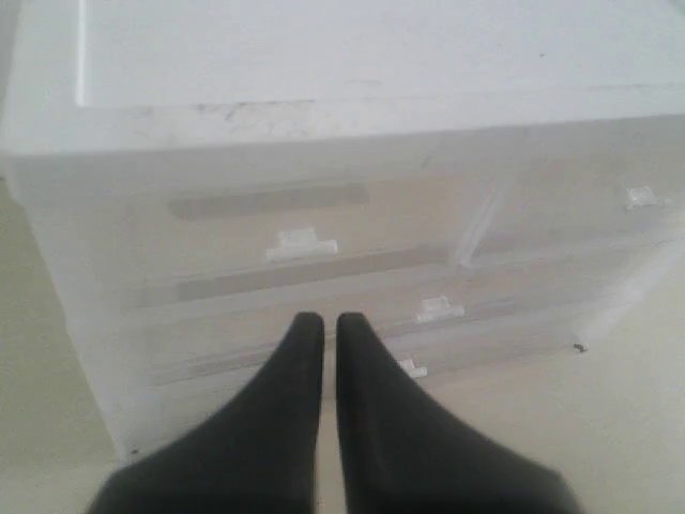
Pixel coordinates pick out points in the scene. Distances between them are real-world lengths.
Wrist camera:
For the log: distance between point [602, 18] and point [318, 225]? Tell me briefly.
Straight line: 180 millimetres.

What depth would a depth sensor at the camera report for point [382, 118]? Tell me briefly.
About 168 millimetres.

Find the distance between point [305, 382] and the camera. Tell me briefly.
85 millimetres or so.

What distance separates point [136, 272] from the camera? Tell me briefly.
The depth is 194 millimetres.

